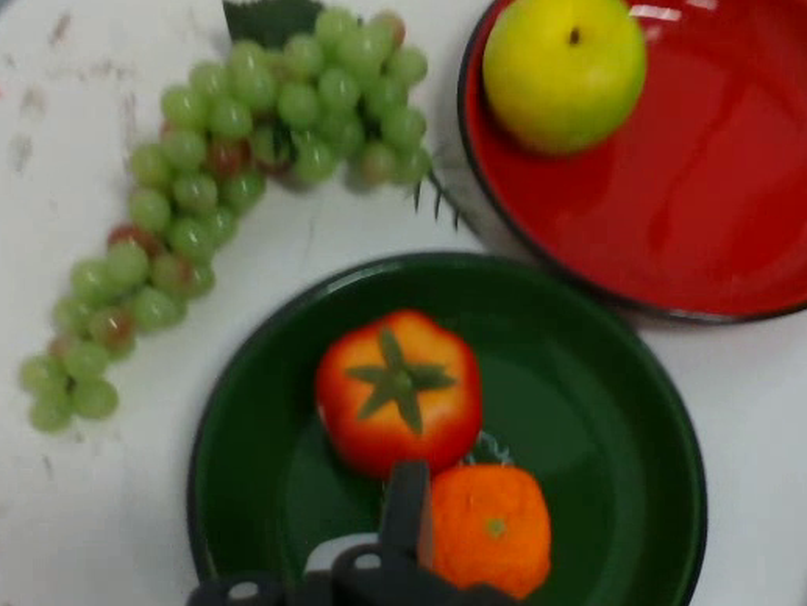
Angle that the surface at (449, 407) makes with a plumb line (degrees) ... 66
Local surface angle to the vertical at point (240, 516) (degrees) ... 42
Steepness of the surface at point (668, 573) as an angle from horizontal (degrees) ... 54
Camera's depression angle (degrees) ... 63
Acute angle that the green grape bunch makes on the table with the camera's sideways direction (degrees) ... 43
